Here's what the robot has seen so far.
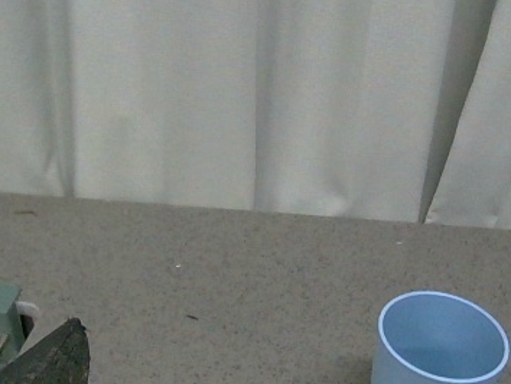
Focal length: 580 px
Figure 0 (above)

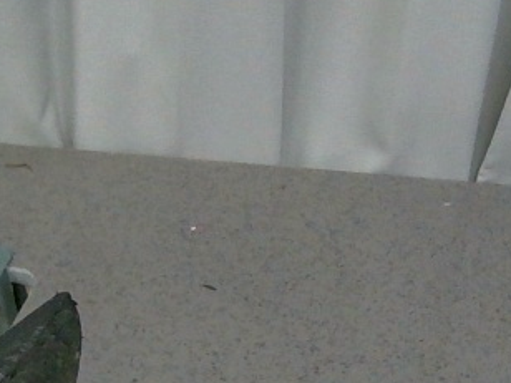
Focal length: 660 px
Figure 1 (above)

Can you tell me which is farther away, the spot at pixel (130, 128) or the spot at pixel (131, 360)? the spot at pixel (130, 128)
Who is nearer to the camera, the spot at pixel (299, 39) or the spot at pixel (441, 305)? the spot at pixel (441, 305)
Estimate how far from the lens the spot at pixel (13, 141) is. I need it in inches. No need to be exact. approx. 27 inches
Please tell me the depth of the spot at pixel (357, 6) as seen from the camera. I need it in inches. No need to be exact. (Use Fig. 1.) approx. 22 inches
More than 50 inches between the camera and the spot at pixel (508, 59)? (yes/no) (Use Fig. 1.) no
